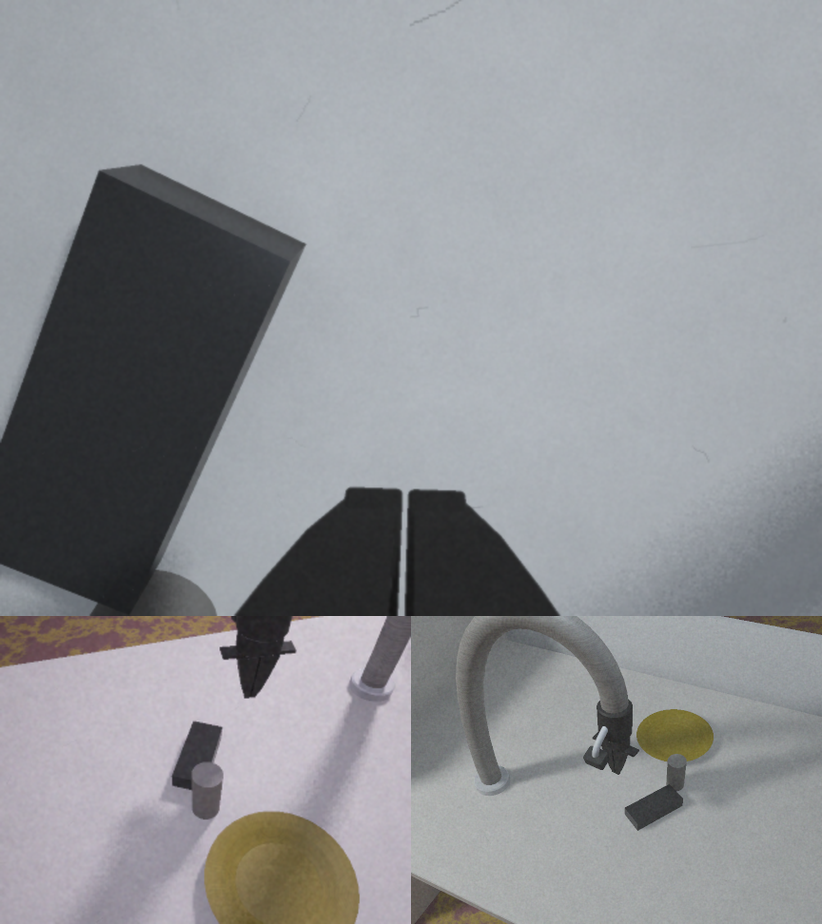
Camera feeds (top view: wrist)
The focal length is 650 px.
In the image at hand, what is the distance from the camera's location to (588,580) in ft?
0.791

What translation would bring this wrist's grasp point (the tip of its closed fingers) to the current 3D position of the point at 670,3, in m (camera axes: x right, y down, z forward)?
(0.076, -0.120, 0.084)

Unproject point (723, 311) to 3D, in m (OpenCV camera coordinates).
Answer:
(0.102, 0.001, 0.213)

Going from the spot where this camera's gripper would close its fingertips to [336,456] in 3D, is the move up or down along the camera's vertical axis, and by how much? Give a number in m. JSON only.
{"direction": "down", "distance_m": 0.020}

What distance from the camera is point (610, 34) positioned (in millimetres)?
191

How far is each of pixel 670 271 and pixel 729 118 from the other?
49 millimetres

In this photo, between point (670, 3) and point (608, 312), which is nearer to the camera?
point (670, 3)

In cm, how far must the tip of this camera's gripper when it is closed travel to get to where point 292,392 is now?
12.3

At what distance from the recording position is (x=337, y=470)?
22.9cm

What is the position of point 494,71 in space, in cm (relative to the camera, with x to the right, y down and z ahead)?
(2.5, -7.0, 19.4)

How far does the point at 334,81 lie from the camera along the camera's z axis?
195mm

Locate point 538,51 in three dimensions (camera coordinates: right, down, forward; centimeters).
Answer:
(3.8, -7.6, 19.2)

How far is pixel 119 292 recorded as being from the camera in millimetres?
183

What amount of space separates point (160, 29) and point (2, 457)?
0.136 m

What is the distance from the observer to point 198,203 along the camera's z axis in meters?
0.191

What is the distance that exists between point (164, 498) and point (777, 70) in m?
0.225

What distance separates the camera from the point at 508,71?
0.194 metres

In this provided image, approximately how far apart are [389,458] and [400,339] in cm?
4.4

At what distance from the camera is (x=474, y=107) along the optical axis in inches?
7.73

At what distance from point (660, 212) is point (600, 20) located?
0.060 meters

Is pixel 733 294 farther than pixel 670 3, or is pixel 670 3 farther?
pixel 733 294

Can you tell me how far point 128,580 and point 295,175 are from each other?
13.9 cm

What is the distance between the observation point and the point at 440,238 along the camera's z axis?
20.7cm

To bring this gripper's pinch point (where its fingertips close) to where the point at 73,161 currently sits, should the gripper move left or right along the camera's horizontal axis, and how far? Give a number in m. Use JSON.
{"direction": "left", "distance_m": 0.103}
